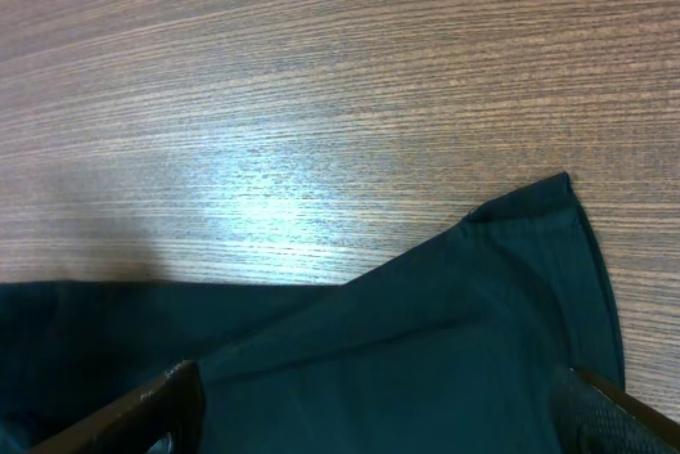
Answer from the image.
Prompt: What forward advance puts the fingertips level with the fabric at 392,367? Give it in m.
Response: 0.083

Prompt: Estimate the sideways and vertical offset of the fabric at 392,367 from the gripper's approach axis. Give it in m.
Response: 0.002 right and 0.071 down

